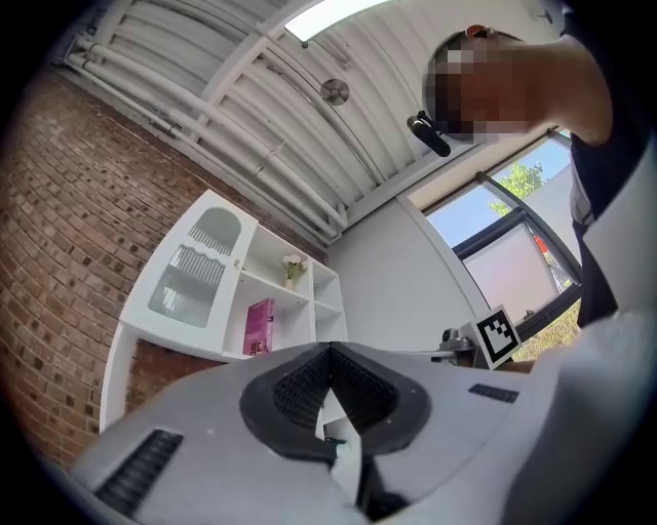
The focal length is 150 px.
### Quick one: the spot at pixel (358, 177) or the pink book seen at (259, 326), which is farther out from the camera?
the spot at pixel (358, 177)

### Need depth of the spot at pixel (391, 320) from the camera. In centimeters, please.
113.3 cm

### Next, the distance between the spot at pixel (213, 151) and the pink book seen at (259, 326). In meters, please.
1.444 m

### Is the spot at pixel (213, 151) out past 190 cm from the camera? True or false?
false

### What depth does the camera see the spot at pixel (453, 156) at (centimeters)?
125.0 cm

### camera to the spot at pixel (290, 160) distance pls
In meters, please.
1.467 m

